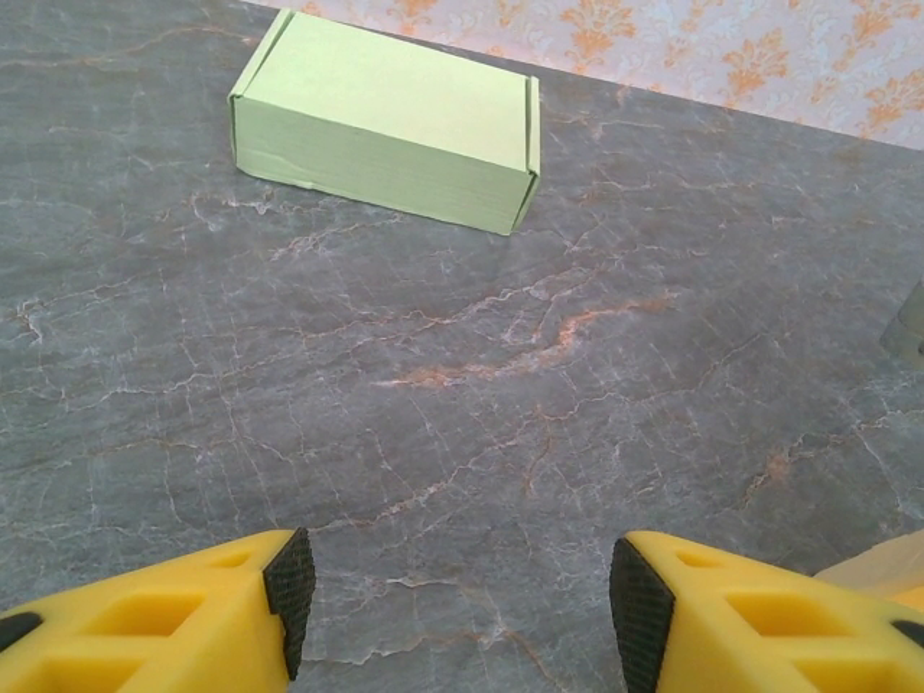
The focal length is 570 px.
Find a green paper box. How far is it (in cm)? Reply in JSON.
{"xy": [348, 111], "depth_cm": 27.5}
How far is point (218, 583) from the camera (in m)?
0.071
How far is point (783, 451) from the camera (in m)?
0.266
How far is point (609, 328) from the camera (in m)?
0.288
